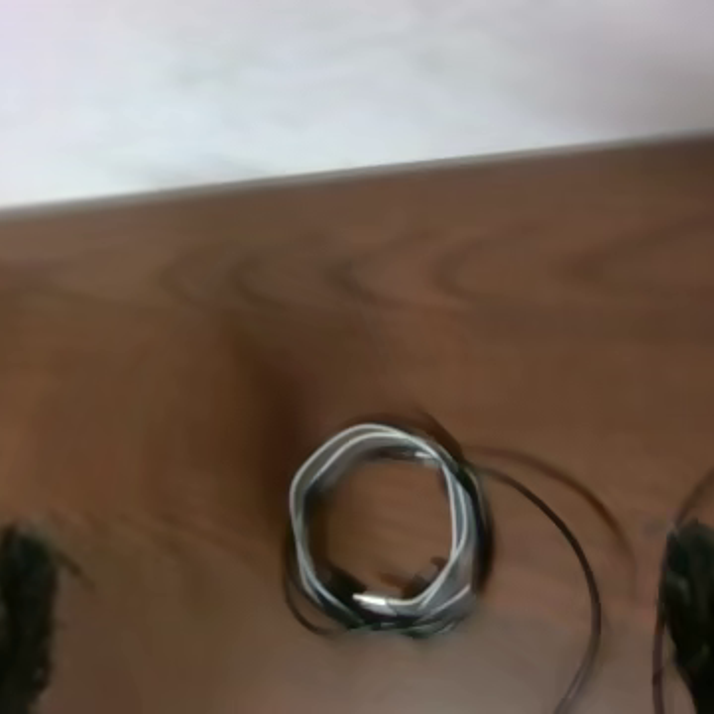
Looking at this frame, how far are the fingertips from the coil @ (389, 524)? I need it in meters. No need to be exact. ~0.38 m
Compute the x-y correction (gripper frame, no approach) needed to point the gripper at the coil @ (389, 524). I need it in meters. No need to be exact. right 0.03 m, then down 0.24 m
